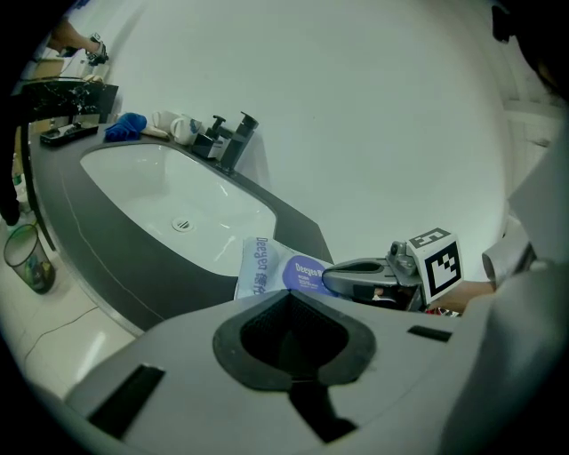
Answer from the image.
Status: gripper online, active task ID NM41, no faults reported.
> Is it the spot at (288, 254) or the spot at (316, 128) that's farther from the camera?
I think the spot at (316, 128).
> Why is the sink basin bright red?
The sink basin isn't red; it's white.
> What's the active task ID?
The active task ID is NM41.
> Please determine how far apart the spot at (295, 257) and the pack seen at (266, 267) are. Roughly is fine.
They're about 6 centimeters apart.
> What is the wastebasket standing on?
The wastebasket is standing on the floor.
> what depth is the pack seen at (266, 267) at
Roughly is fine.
About 16 centimeters from the camera.
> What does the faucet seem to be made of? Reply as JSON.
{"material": "metal"}
